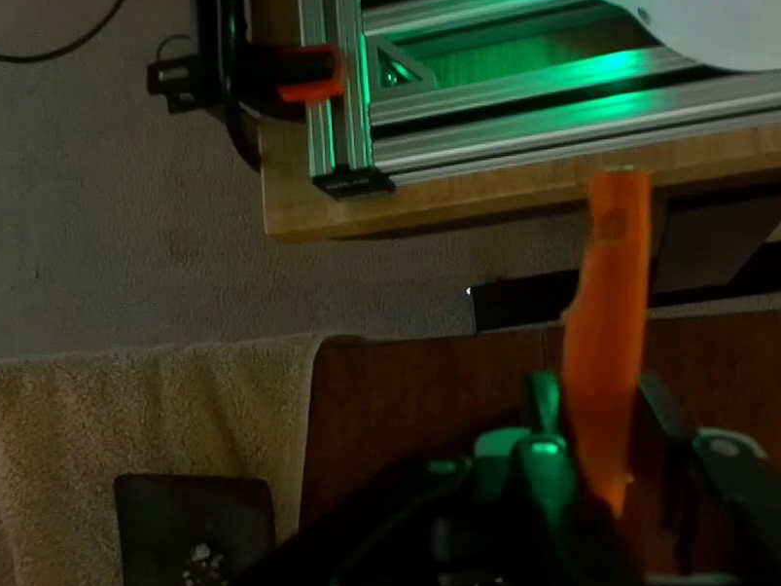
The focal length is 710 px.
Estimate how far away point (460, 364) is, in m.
0.425
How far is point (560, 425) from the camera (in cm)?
14.6
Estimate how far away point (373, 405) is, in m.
0.435
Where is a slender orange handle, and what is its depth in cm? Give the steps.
Location: (603, 342)
Edges: (564, 337), (643, 344)
Size in pixels = √((643 - 564)² + (344 - 337)²) = 79 px
Real size ≈ 1.7 cm
Distance from the camera = focal length · real size / size in pixels = 710 · 1.7 / 79 = 15.3 cm
